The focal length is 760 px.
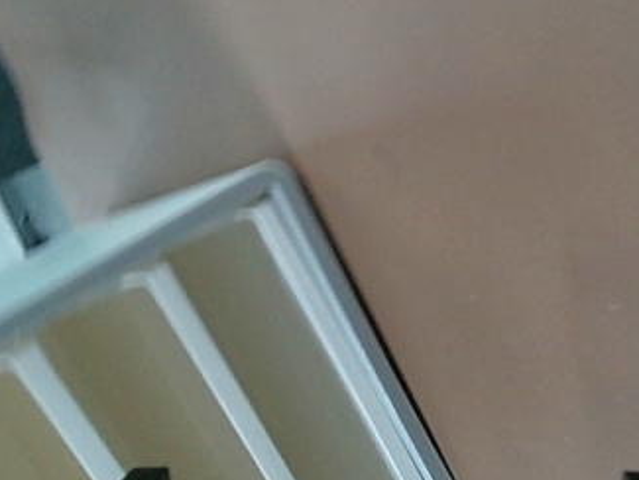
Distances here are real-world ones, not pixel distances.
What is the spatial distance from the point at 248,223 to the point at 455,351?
0.13m

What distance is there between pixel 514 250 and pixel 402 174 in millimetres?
66

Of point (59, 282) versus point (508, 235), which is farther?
point (59, 282)

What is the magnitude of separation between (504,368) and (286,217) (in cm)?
14.3

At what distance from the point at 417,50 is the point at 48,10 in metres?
0.37

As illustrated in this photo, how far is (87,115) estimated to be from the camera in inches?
24.68

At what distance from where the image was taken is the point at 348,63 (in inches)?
13.41

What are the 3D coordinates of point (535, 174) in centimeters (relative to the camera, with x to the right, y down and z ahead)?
(8.4, -2.5, 28.5)

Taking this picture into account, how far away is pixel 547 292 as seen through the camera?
313mm

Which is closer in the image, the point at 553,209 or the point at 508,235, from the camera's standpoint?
the point at 553,209

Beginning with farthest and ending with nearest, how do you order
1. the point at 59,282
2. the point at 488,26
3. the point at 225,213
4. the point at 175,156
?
the point at 175,156
the point at 225,213
the point at 59,282
the point at 488,26

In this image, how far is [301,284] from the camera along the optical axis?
43.0 cm

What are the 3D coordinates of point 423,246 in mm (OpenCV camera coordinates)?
(51, 3, 367)

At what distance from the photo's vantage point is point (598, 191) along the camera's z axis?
0.868ft

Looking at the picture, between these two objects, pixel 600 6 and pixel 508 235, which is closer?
pixel 600 6

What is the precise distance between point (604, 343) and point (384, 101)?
14.1 cm

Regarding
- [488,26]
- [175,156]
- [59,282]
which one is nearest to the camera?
[488,26]

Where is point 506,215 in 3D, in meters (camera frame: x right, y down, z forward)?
(0.078, -0.010, 0.310)

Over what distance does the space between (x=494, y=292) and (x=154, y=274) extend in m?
0.16

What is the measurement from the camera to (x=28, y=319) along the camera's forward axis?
0.35 metres

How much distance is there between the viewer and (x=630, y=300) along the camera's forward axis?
27.8 centimetres

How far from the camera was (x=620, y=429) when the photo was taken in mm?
320

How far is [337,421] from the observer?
47.4 cm
